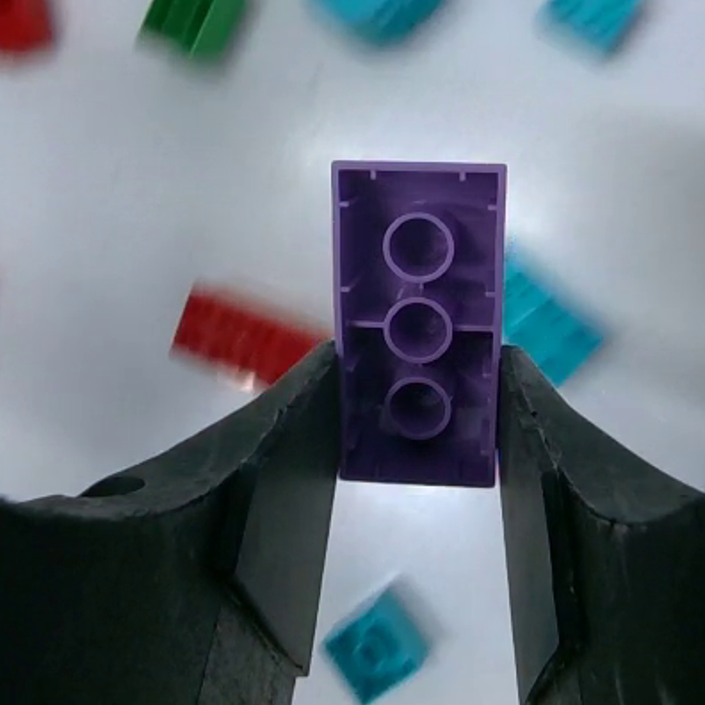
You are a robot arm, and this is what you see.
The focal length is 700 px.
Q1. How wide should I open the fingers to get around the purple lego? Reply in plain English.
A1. It measures about 33 mm.

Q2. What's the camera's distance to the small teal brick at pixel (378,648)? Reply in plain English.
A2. Roughly 300 mm from the viewpoint.

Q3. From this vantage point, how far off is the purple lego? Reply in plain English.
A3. Looks like 139 mm.

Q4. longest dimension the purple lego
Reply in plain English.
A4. It's about 65 mm long.

